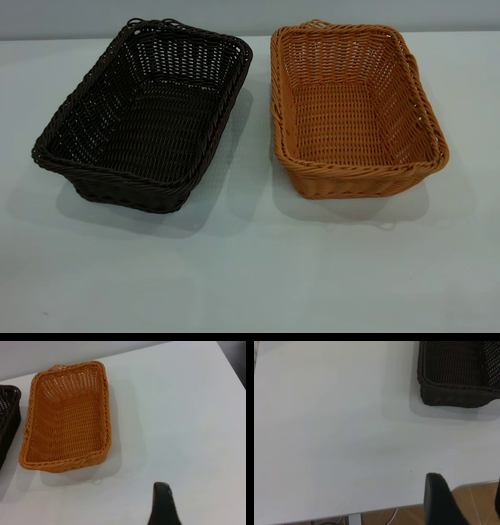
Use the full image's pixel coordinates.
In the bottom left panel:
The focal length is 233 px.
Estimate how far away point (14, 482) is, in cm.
52.1
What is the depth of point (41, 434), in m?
0.542
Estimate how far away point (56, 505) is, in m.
0.478
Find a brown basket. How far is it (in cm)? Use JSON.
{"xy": [67, 417], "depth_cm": 59.1}
